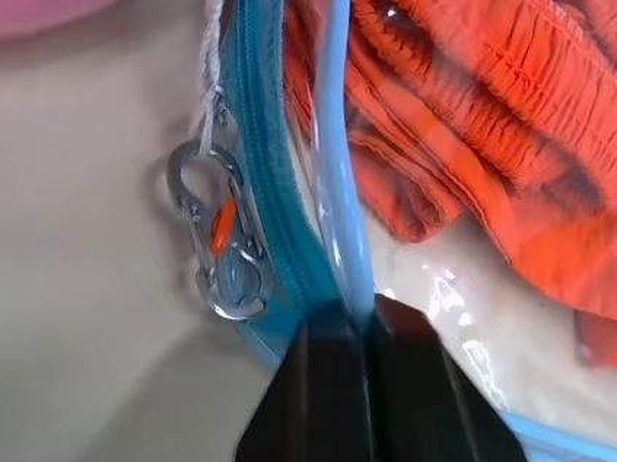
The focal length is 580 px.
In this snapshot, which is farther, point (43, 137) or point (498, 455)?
point (43, 137)

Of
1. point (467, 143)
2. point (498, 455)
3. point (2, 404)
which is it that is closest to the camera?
point (498, 455)

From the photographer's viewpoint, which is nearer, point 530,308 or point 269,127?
point 269,127

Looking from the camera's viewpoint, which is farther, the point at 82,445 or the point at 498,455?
the point at 82,445

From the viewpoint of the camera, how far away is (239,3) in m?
0.111

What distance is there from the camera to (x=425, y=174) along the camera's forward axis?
0.139 metres

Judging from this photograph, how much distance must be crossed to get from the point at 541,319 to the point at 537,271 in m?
0.021

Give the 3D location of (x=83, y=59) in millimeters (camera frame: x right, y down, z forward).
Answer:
(-47, -36, 123)

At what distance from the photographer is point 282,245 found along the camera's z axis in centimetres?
9.9

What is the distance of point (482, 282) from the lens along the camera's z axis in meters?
0.156

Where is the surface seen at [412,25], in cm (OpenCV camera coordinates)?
(2.4, -4.7, 13.6)

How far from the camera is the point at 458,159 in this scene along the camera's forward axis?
5.48 inches

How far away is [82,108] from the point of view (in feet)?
0.395

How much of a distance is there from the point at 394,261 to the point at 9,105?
3.61 inches

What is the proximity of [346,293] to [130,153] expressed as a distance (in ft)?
0.196

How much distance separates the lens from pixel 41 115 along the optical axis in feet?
0.382

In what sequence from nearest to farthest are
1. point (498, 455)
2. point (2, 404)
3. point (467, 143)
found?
point (498, 455) → point (2, 404) → point (467, 143)

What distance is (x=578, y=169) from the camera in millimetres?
147

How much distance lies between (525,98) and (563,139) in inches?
0.58

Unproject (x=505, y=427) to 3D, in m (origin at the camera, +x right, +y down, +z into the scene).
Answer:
(0.023, 0.023, 0.067)

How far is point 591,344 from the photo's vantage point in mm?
162

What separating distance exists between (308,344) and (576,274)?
10.5cm

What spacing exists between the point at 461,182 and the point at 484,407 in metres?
0.079
